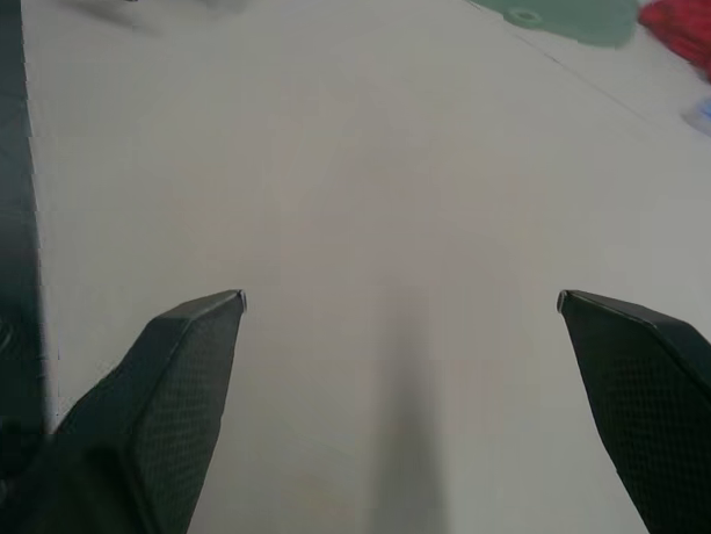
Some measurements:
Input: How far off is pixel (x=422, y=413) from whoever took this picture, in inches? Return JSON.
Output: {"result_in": 6.3}
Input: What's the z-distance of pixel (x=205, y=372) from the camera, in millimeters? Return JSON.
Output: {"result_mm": 76}
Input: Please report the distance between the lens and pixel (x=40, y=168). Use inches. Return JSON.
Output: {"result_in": 7.9}
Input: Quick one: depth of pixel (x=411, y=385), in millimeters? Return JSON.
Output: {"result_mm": 164}
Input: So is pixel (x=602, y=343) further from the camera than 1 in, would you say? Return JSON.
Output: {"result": true}
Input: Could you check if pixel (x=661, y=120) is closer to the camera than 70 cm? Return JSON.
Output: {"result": true}
